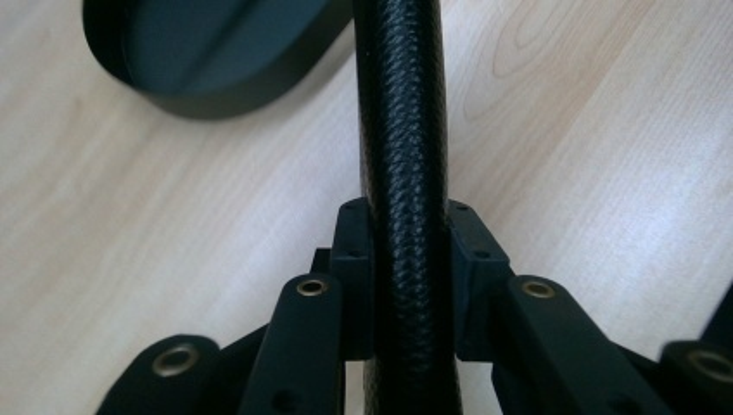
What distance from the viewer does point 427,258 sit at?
87 millimetres

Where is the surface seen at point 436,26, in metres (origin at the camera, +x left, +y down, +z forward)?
(-0.018, -0.047, 0.097)

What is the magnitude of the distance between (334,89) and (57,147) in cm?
18.4

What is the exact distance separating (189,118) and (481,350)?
0.708 ft

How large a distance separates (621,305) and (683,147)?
8.4cm

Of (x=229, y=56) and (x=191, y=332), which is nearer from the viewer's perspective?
(x=191, y=332)

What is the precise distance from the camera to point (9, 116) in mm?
252

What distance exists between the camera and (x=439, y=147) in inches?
3.65

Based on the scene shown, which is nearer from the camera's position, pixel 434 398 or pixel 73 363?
pixel 434 398

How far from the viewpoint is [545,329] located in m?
0.061

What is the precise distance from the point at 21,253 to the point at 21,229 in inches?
0.61

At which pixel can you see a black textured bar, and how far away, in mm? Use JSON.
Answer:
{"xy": [401, 173], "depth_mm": 90}

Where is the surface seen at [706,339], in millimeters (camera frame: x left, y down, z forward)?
(-148, 57, 162)

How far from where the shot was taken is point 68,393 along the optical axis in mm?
201

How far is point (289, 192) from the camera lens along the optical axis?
0.209 metres

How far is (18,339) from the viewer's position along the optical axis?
21.3 centimetres

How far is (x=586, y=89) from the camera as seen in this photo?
196 millimetres

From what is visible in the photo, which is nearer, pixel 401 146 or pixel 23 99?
pixel 401 146
